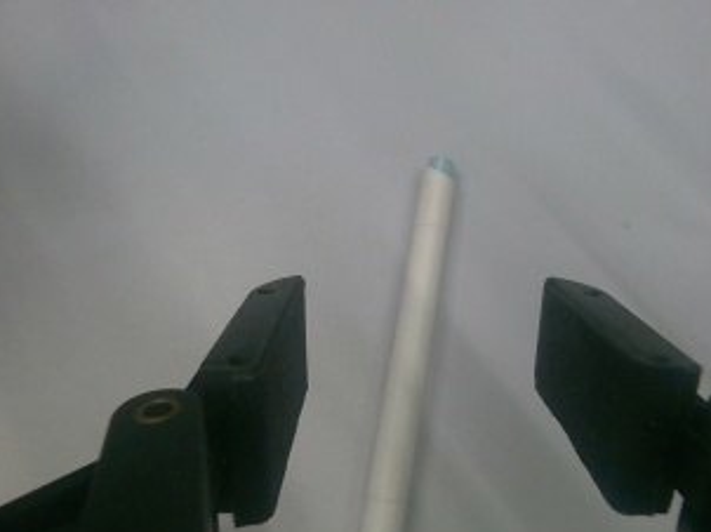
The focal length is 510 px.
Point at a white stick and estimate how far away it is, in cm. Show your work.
Location: (410, 354)
Edge pixels: (390, 359), (427, 365)
Apparent span = sqrt((427 - 390)^2 + (365 - 359)^2) = 37 px
Actual span ≈ 1.3 cm
Depth = focal length * actual span / apparent span = 510 * 1.3 / 37 = 17.9 cm
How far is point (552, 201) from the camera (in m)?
0.190
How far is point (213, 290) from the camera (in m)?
0.194
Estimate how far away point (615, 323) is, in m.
0.081
